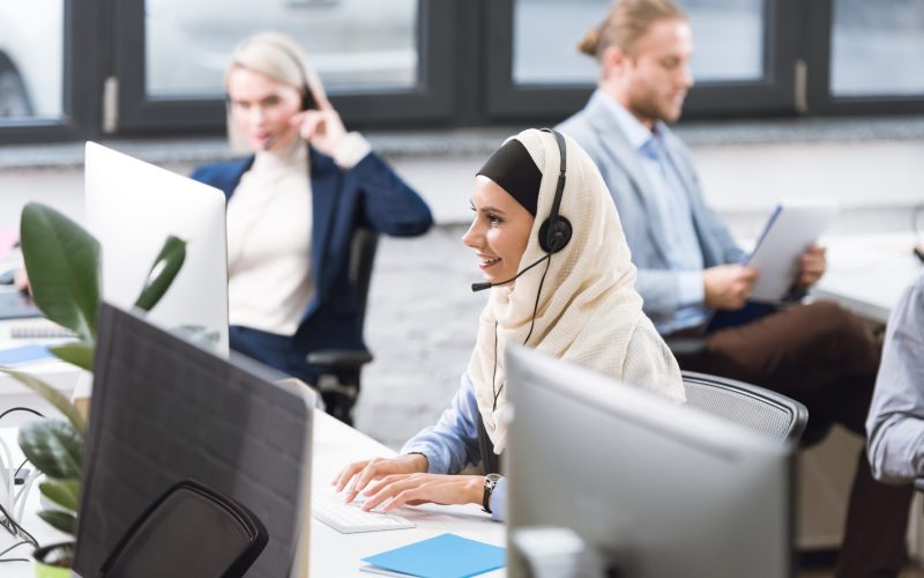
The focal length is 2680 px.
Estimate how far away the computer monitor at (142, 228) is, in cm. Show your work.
Opposite edges: (88, 142), (226, 356)
Real size: about 34.8 cm
Size in pixels = sqrt((226 - 88)^2 + (356 - 142)^2) = 255 px
Distance = focal length * real size / size in pixels = 2680 * 34.8 / 255 = 365.7 cm
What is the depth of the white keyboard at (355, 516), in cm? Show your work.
Opposite edges: (313, 493), (410, 528)
Real size: about 14.2 cm
Size in pixels = sqrt((410 - 313)^2 + (528 - 493)^2) = 103 px
Distance = focal length * real size / size in pixels = 2680 * 14.2 / 103 = 369.5 cm
